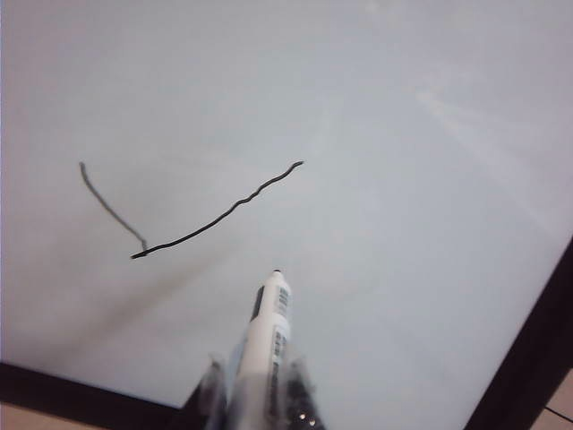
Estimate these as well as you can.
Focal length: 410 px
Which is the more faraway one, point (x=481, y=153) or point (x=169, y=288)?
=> point (x=169, y=288)
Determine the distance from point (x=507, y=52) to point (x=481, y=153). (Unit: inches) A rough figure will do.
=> about 2 in
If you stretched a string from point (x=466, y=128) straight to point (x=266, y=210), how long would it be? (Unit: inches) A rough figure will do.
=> about 5 in
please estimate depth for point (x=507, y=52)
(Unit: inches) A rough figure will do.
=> about 9 in
